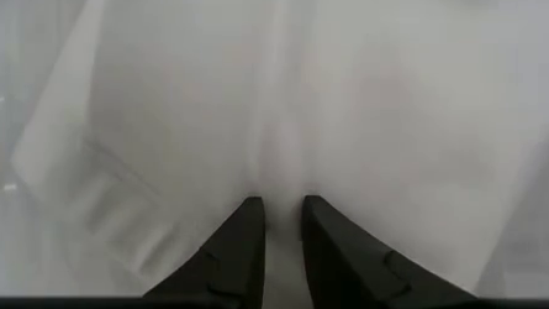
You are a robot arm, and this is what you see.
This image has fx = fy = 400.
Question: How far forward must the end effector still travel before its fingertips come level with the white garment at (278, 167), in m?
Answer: 0.006 metres

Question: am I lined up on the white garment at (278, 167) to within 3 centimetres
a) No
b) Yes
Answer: b

